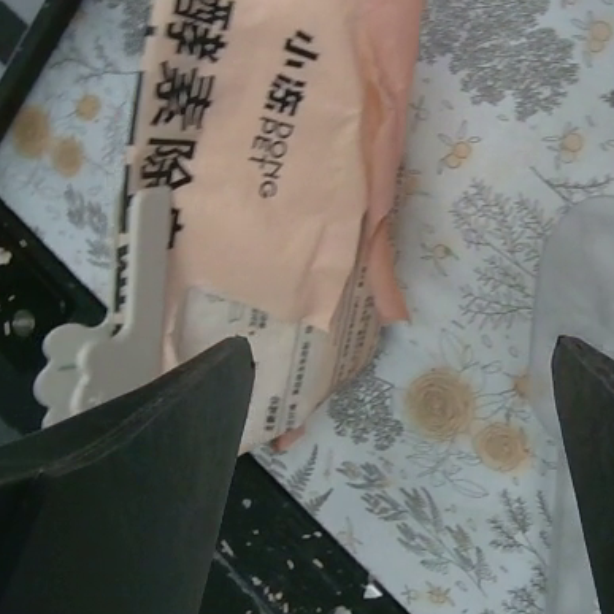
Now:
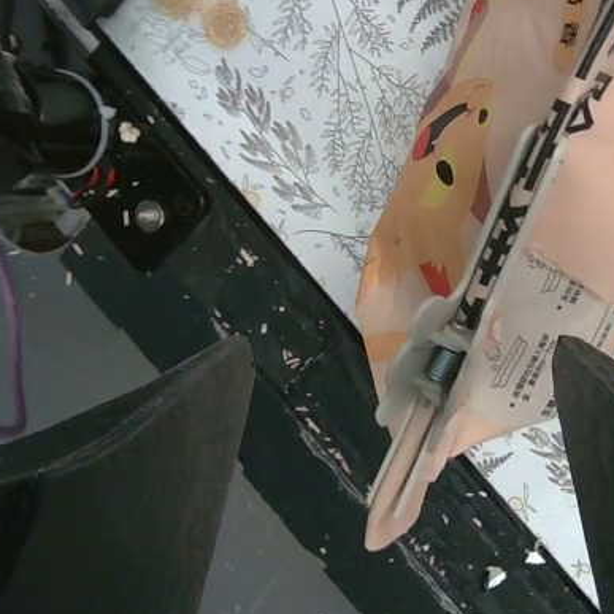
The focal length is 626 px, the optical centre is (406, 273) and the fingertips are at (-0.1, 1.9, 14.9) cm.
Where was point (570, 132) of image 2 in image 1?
[173, 187]
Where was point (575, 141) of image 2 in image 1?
[185, 193]
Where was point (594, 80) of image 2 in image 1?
[149, 144]
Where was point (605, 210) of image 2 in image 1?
[244, 244]
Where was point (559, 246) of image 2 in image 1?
[220, 279]
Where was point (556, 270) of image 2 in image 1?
[233, 301]
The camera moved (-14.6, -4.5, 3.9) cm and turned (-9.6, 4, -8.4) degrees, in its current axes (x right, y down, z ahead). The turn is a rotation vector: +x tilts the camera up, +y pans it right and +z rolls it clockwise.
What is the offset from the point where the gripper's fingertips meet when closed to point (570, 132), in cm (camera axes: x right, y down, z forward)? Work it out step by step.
Match in image 1: (173, 187)
Lens distortion: small
Corrected for the turn = (173, 187) rotated by (9.6, -4, 8.4) degrees = (135, 33)
Shift in x = 135 - 570 = -435 px
Pixels from centre = 135 - 406 = -271 px
Depth = (focal length * move right - pixels from centre * move ahead) / shift = (626 * (-14.6) - (-271) * 3.9) / (-435) = (-9139.6 - (-1056.9)) / (-435) = -8082.7 / (-435) = 18.6 cm
Right of the camera = (x - centre x) * depth / focal length = (570 - 406) * 18.6 / 626 = 4.9 cm
Down from the camera = (y - centre y) * depth / focal length = (132 - 273) * 18.6 / 626 = -4.2 cm
From the fingertips = (right, down, depth) - fingertips = (4.9, -4.2, 18.6) - (-0.1, 1.9, 14.9) = (5.0, -6.1, 3.7) cm
Between the fingers? no
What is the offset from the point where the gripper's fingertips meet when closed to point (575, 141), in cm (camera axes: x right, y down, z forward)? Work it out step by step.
Match in image 1: (185, 193)
Lens distortion: small
Corrected for the turn = (185, 193) rotated by (9.6, -4, 8.4) degrees = (147, 42)
Shift in x = 147 - 575 = -428 px
Pixels from centre = 147 - 406 = -259 px
Depth = (focal length * move right - pixels from centre * move ahead) / shift = (626 * (-14.6) - (-259) * 3.9) / (-428) = (-9139.6 - (-1010.1)) / (-428) = -8129.5 / (-428) = 19.0 cm
Right of the camera = (x - centre x) * depth / focal length = (575 - 406) * 19.0 / 626 = 5.1 cm
Down from the camera = (y - centre y) * depth / focal length = (141 - 273) * 19.0 / 626 = -4.0 cm
From the fingertips = (right, down, depth) - fingertips = (5.1, -4.0, 19.0) - (-0.1, 1.9, 14.9) = (5.2, -5.9, 4.1) cm
Between the fingers? no
